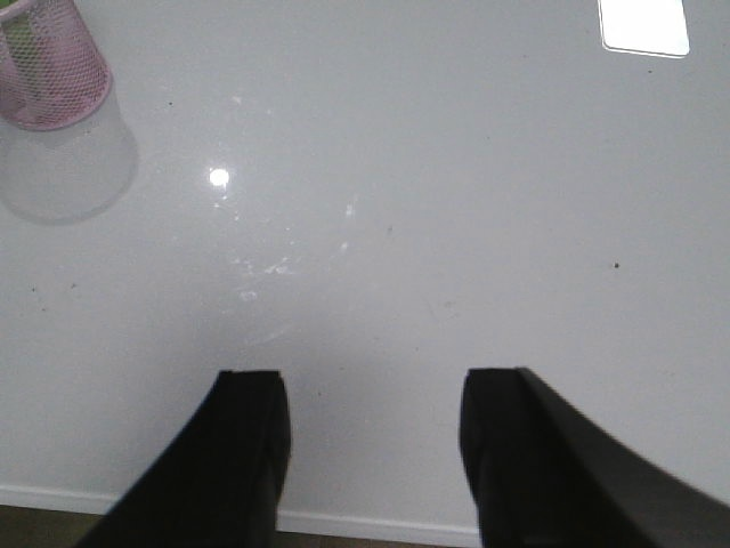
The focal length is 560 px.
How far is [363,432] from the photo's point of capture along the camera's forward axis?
321 mm

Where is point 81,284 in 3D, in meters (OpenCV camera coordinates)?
(-0.172, 0.015, 0.348)

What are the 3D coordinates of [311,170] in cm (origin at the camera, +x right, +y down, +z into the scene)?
(-3.4, -6.2, 38.9)

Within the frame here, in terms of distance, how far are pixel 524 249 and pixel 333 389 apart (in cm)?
15.5

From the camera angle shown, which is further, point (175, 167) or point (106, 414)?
point (175, 167)

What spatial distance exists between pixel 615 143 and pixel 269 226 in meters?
0.256

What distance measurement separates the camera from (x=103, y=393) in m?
0.323

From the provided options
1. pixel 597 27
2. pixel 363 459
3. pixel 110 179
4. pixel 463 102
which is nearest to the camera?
pixel 363 459

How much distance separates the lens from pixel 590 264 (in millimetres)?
370

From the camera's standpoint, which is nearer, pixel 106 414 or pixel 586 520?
pixel 586 520

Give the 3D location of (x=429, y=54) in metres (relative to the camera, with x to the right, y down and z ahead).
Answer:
(0.053, -0.159, 0.436)

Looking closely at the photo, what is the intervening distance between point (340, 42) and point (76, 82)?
189 millimetres

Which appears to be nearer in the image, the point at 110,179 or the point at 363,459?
the point at 363,459

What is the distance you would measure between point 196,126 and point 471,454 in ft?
1.157

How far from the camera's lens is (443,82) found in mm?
425

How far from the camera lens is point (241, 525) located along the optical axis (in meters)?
0.071

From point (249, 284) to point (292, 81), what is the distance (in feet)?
0.535

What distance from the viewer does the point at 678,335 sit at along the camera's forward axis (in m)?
0.354

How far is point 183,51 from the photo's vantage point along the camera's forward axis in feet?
1.393

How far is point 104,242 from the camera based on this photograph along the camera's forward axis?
1.180ft

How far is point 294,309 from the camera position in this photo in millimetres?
348

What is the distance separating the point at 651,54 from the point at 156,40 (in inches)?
15.12

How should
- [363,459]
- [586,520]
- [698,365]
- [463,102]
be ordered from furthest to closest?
[463,102]
[698,365]
[363,459]
[586,520]
